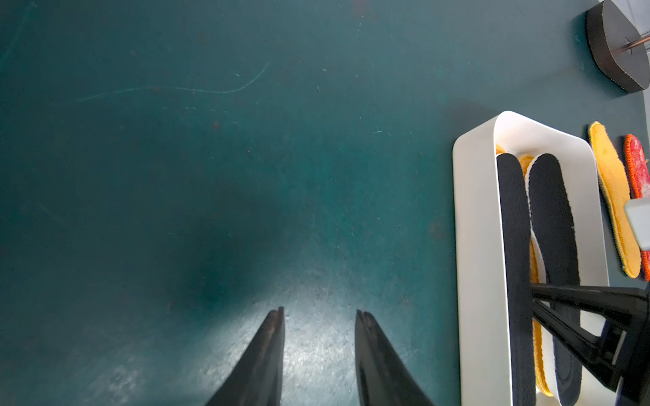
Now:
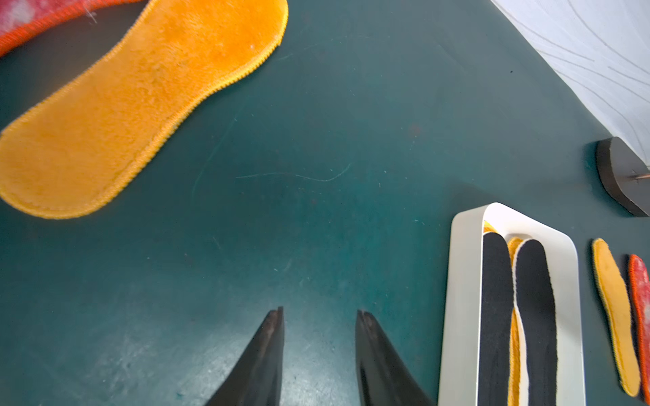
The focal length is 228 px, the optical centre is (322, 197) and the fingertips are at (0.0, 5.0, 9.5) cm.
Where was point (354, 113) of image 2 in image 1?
out of view
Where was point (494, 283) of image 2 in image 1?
[510, 215]
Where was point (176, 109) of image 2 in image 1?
out of view
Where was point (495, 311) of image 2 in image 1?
[512, 243]
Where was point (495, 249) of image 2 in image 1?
[509, 173]
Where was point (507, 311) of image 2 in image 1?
[524, 240]
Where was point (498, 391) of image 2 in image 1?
[523, 324]
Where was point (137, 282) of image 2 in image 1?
out of view
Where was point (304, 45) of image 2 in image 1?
out of view
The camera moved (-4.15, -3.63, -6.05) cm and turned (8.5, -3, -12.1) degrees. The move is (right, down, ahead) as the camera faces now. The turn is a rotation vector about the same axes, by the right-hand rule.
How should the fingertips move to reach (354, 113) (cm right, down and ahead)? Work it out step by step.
Same point in image 1: out of view, so can't triangulate
Depth by eye ≈ 22.8 cm
Right of the camera ≈ 3.2 cm
Down from the camera ≈ -8.0 cm
From the fingertips = (right, down, depth) - fingertips = (3.2, -8.0, 22.8) - (0.0, 5.0, 9.5) = (3.2, -13.0, 13.3) cm
Is that point where the fingertips would close? no
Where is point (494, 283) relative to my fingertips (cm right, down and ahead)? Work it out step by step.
Same point in image 1: (510, 215)
Lens distortion: small, but non-square pixels can throw off triangulation
Depth by eye ≈ 24.2 cm
Right of the camera ≈ 18.3 cm
Down from the camera ≈ 8.6 cm
From the fingertips = (right, down, depth) - fingertips = (18.3, 8.6, 24.2) - (0.0, 5.0, 9.5) = (18.3, 3.6, 14.7) cm
Is that point where the fingertips would close? no
